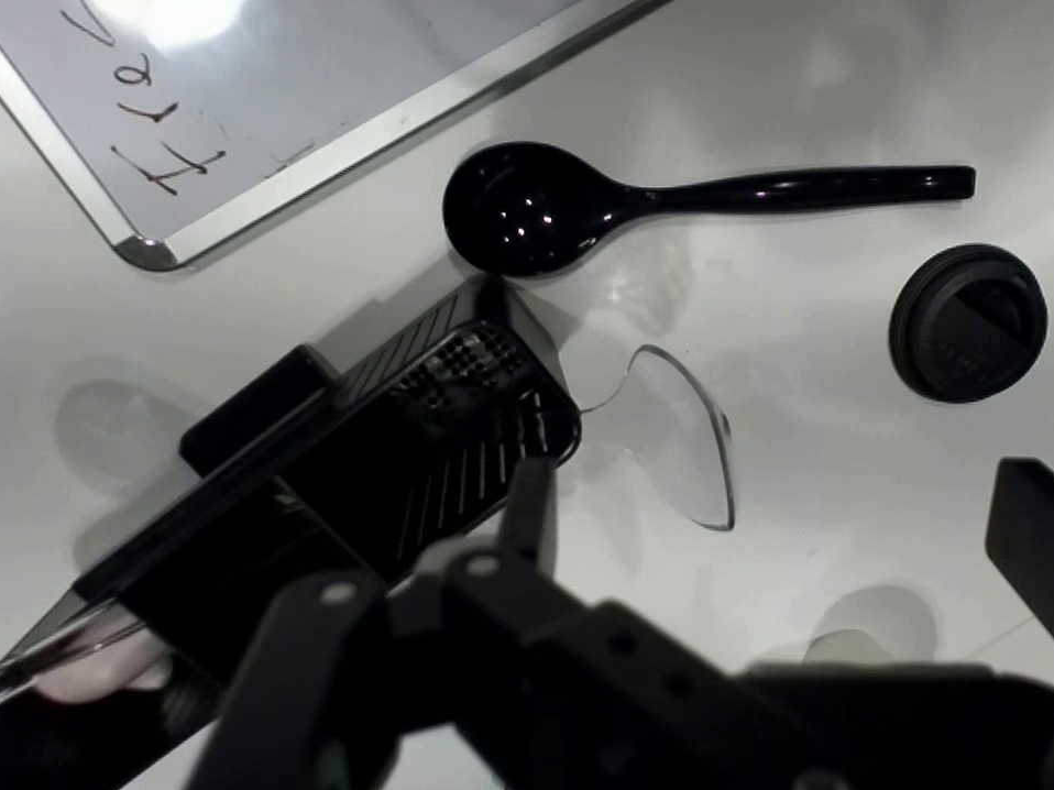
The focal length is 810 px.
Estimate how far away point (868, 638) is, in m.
0.456
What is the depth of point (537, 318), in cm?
38.0
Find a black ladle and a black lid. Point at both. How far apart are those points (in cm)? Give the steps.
Black ladle: pixel (531, 207), depth ~ 34.9 cm
Black lid: pixel (967, 337), depth ~ 39.5 cm
Offset in the image plane ~ 21.5 cm
Depth offset = 39.5 - 34.9 = 4.6 cm
Distance = sqrt(offset in the image plane**2 + depth offset**2) = sqrt(21.5**2 + 4.6**2) = 22.0 cm
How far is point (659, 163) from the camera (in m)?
0.366
